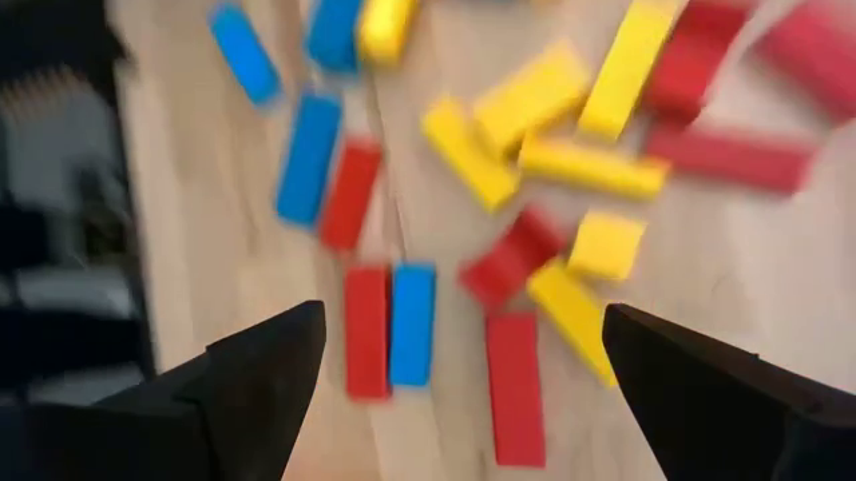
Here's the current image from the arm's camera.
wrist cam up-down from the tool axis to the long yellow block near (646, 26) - Up by 0.085 meters.
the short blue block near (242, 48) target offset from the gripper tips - Left by 0.148 meters, then up by 0.079 meters, then forward by 0.251 meters.
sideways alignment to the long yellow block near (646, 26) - Right by 0.109 meters.
